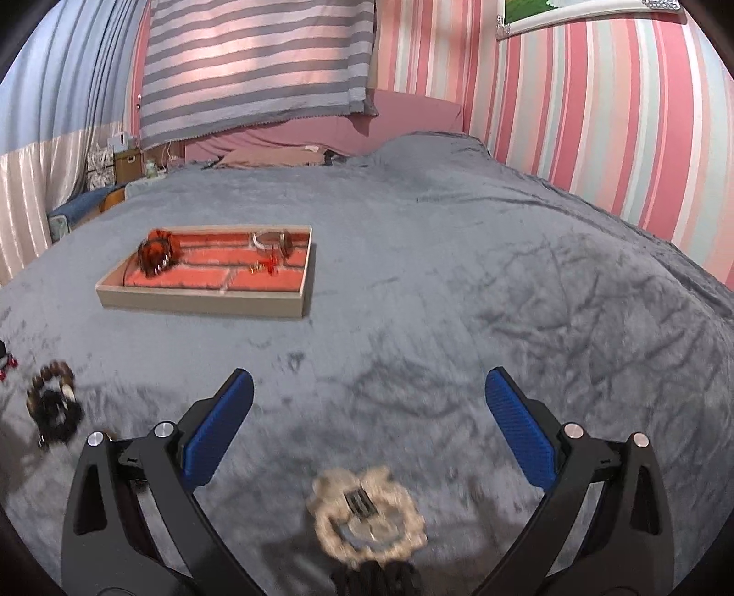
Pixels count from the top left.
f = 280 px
The camera is separated from the spot at <460, 221> by 561 millimetres.
As the crow flies, the spot at <531, 285> to the spot at <479, 284> is 76 millimetres.
The spot at <336, 498> appears at a camera distance of 157 millimetres.
